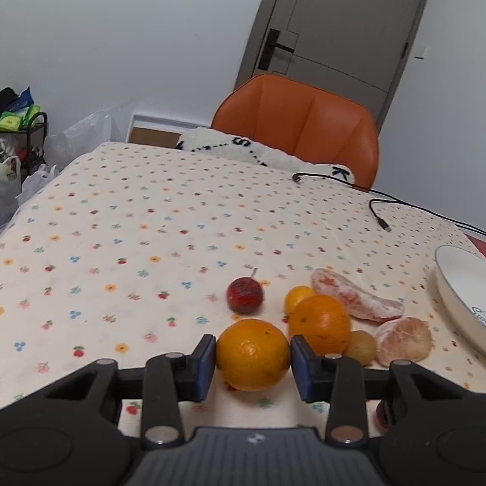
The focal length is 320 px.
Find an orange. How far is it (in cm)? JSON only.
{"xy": [252, 354], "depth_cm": 13.7}
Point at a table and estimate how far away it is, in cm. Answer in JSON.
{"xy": [130, 221], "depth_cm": 26.8}
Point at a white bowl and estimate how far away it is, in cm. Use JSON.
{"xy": [466, 281], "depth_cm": 34.9}
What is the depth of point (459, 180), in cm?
108.2
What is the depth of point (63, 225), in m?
0.23
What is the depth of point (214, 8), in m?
1.15
